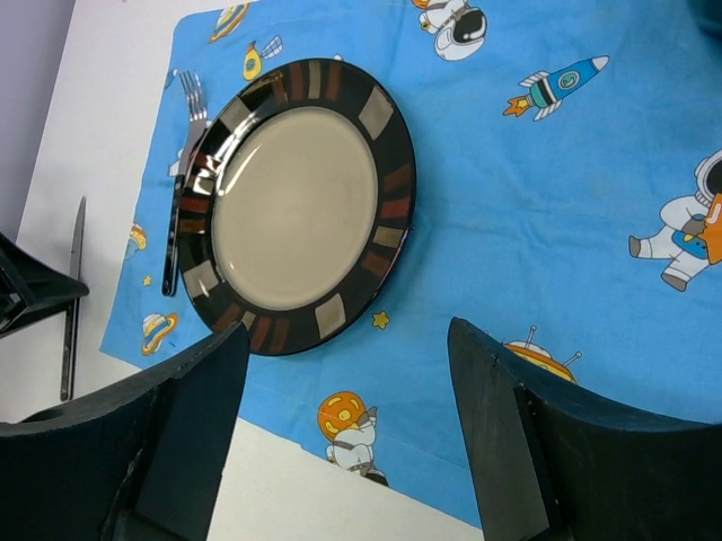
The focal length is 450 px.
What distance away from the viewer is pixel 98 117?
1.752 ft

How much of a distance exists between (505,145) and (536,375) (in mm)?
211

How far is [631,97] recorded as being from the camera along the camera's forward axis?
0.241 metres

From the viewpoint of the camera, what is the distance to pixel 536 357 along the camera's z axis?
247mm

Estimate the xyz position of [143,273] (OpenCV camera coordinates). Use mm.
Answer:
(-219, 0, 443)

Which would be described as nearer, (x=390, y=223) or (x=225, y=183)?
(x=390, y=223)

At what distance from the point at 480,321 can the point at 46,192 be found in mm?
590

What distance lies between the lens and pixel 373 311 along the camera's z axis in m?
0.304

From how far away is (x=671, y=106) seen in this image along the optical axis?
0.755ft

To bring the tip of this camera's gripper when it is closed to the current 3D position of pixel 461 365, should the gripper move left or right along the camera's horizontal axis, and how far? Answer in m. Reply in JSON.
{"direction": "right", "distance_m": 0.034}

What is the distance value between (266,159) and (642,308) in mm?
283

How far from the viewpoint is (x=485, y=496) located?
10.6 centimetres

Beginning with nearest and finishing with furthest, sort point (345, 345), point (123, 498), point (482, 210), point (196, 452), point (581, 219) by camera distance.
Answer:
point (123, 498) → point (196, 452) → point (581, 219) → point (482, 210) → point (345, 345)

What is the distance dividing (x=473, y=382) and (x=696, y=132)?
0.665ft

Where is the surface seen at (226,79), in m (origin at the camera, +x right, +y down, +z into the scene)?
(-0.129, -0.184, 0.419)

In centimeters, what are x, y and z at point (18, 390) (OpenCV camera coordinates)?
(-42.0, 14.3, 53.7)

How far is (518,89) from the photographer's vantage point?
273mm

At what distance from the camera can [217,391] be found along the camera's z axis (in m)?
0.117

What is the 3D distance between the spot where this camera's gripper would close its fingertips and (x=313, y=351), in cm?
18.2

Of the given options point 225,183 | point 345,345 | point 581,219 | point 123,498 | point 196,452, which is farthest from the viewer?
point 225,183

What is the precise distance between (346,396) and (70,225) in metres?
0.433

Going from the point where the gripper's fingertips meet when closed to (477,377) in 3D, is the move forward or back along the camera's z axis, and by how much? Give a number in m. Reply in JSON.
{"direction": "back", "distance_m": 0.037}

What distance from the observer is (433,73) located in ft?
1.003

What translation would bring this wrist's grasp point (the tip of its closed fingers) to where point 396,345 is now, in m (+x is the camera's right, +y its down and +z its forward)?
(0.027, 0.028, 0.143)

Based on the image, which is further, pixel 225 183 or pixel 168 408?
pixel 225 183

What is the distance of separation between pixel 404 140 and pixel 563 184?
9.9 cm

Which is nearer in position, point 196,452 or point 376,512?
point 196,452
